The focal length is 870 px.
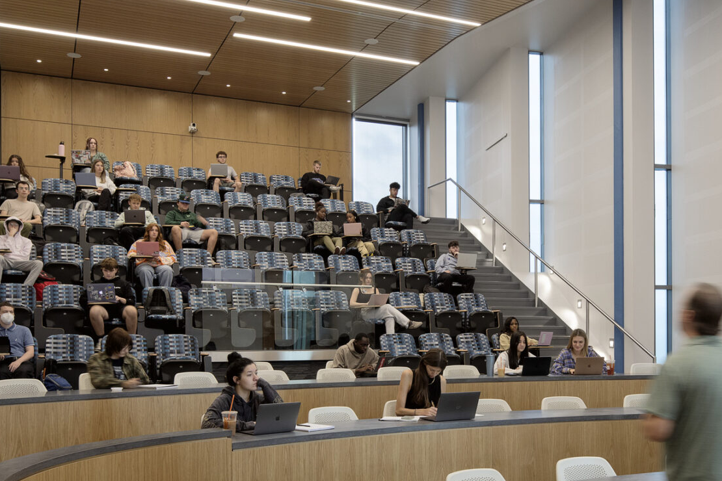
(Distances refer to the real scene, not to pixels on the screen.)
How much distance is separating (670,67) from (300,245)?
6606 millimetres

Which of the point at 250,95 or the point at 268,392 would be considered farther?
the point at 250,95

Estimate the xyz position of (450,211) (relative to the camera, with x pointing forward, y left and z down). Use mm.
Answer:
(20499, -2131, -684)

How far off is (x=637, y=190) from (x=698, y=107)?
1.51 m

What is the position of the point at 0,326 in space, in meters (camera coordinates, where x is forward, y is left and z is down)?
(9.25, 3.72, 0.90)

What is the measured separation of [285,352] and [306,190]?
7009 millimetres

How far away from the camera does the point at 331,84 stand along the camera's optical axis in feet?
60.4

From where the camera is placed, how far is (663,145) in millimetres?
13532

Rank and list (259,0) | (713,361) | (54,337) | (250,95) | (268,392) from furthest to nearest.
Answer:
(250,95) > (259,0) > (54,337) > (268,392) > (713,361)

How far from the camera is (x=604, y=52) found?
47.2 ft

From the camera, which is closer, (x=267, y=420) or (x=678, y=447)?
(x=678, y=447)

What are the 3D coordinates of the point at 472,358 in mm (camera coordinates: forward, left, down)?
(11565, -1507, 1595)

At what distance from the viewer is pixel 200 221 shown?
1413 centimetres

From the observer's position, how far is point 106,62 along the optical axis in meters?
17.3

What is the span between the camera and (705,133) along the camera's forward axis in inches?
491

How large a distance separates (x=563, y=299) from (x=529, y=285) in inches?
38.9

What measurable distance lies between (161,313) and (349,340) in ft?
7.55

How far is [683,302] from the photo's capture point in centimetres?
338

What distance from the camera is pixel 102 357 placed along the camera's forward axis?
749cm

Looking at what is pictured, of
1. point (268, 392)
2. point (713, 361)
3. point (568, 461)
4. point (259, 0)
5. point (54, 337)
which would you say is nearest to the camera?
point (713, 361)

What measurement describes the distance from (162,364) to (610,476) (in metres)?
6.40

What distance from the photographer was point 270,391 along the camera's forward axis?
5727 millimetres

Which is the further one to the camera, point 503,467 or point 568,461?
point 503,467
